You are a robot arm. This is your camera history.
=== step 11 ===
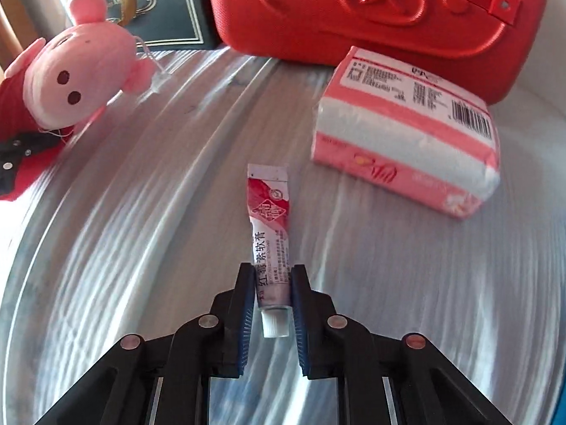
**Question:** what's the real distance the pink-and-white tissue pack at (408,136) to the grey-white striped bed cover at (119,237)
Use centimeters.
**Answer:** 19.9

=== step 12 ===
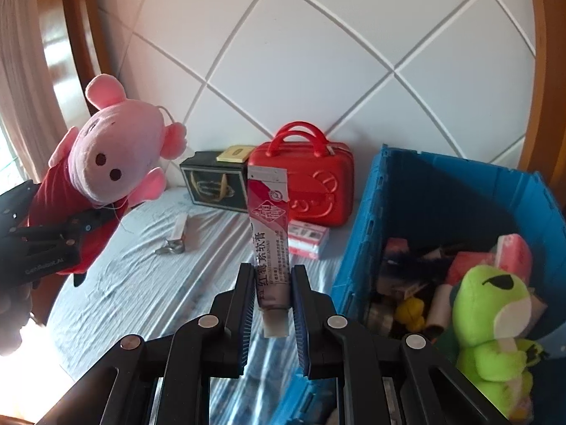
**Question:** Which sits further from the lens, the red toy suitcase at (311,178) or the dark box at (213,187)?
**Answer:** dark box

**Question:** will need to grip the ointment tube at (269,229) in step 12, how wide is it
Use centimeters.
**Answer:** 1.8

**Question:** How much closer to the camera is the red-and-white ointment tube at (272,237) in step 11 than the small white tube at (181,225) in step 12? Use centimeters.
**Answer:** 71.4

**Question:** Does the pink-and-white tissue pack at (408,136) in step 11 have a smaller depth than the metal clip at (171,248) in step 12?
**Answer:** Yes.

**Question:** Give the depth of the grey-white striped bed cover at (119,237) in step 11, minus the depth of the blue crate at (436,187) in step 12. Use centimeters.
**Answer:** -35.3

